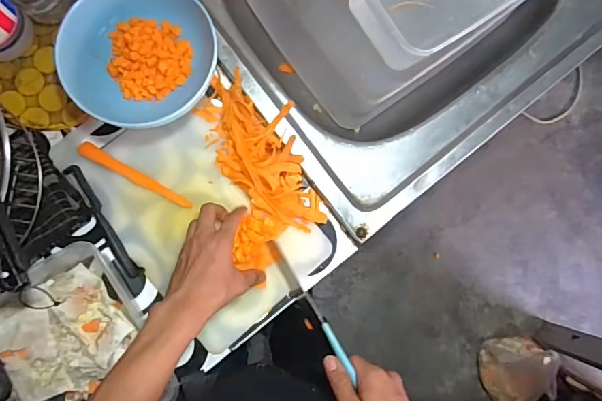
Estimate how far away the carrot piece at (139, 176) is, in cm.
53.7
